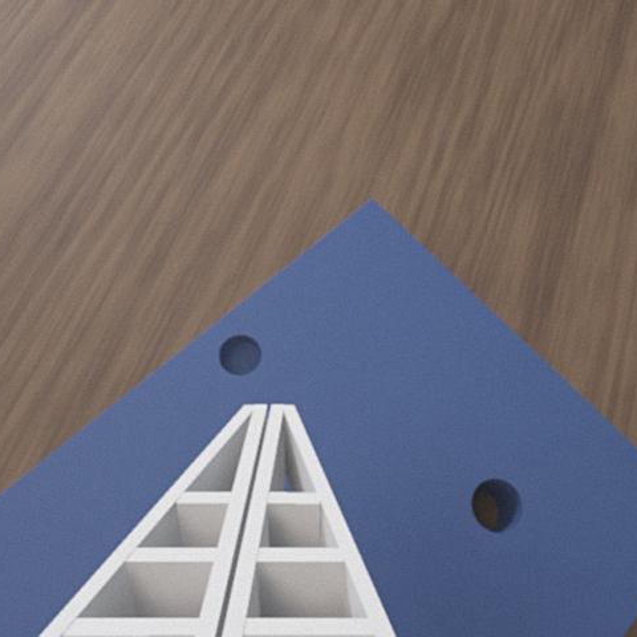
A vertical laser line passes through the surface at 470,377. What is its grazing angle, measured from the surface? roughly 90 deg
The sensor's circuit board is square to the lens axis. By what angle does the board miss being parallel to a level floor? roughly 21 deg
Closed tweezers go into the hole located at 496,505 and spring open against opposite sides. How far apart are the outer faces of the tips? roughly 1.5 centimeters
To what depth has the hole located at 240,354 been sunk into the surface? roughly 0.7 centimeters
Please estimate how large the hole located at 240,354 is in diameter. roughly 1.3 centimeters
